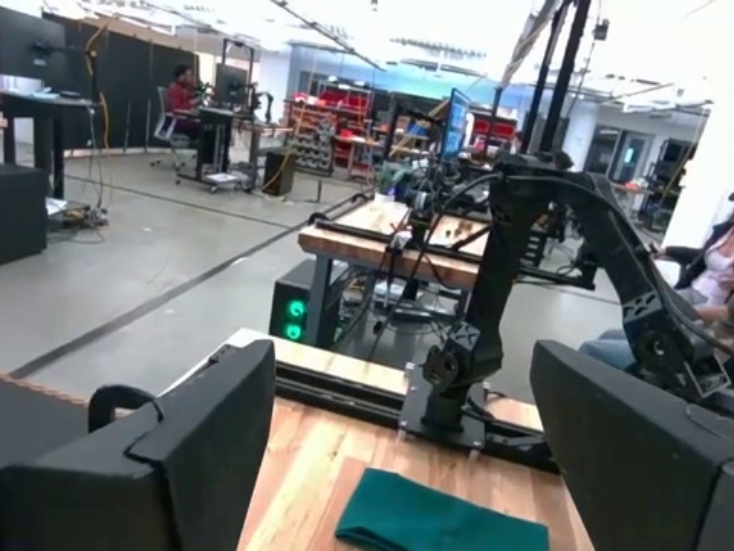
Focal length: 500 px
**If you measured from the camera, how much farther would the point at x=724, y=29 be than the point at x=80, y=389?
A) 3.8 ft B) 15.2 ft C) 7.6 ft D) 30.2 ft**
C

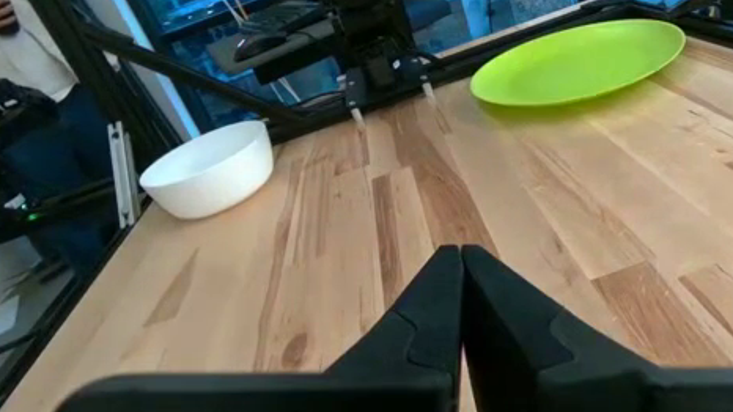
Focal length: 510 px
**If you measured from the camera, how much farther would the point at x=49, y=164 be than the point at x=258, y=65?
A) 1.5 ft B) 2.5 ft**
B

